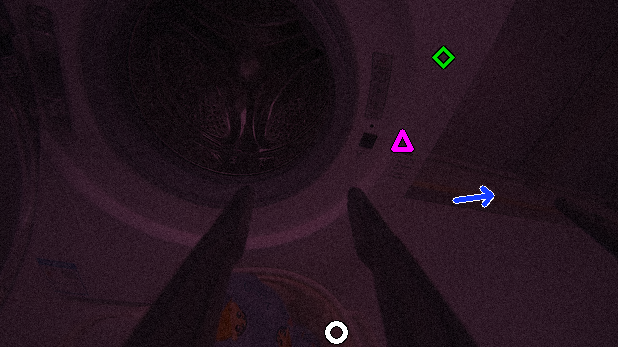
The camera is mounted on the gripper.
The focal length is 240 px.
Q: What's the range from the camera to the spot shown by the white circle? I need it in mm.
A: 396 millimetres
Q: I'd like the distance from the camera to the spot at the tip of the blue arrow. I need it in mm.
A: 1264 millimetres
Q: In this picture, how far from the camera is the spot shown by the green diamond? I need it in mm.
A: 277 millimetres
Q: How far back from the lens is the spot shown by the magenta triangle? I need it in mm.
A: 333 millimetres
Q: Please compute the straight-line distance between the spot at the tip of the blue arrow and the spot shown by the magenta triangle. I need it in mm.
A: 1284 millimetres
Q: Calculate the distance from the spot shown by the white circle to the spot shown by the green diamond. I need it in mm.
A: 443 millimetres
